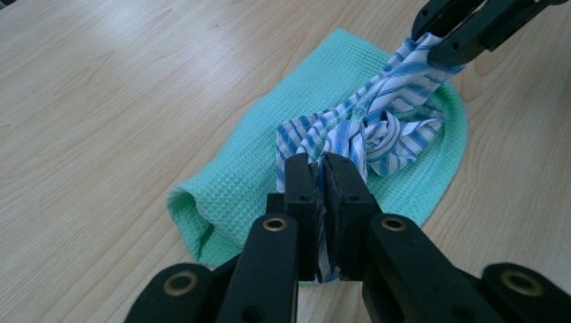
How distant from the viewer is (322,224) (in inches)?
3.71

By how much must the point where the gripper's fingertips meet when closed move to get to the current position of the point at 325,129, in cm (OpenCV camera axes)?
(1.1, -2.4, 3.9)

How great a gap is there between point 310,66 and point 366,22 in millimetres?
88

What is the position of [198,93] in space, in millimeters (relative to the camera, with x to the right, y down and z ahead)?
(-66, -52, 221)

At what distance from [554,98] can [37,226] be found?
1.084ft

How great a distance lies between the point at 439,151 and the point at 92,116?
9.60 inches

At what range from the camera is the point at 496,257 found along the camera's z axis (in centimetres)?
14.0

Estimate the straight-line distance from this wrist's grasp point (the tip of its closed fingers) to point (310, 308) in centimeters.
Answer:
6.7

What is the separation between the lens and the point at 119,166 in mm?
193

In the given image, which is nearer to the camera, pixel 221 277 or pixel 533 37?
pixel 221 277

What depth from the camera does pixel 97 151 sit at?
0.20 m

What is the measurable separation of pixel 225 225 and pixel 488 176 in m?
0.14

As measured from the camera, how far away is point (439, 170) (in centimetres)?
16.3

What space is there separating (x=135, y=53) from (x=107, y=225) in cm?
16.0

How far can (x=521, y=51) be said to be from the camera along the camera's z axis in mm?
208

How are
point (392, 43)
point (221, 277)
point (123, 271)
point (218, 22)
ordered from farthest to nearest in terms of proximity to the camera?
point (218, 22) → point (392, 43) → point (123, 271) → point (221, 277)

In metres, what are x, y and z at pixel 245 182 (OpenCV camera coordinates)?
(-0.019, 0.010, 0.140)

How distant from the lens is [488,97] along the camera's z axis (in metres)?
0.19

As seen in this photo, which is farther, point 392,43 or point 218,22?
point 218,22

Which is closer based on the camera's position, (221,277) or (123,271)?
(221,277)

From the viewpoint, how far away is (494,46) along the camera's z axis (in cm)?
12.6

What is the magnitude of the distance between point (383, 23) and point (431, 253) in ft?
0.76

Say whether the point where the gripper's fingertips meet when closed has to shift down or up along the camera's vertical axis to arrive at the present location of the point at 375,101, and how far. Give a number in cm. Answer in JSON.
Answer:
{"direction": "up", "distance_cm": 3.7}

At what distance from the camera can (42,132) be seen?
21.7 cm

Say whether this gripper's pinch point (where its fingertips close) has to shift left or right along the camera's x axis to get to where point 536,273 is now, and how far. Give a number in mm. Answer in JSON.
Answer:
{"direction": "right", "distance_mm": 38}

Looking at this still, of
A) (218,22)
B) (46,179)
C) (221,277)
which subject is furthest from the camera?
(218,22)

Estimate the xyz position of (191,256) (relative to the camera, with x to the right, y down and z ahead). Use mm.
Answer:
(-50, 50, 155)
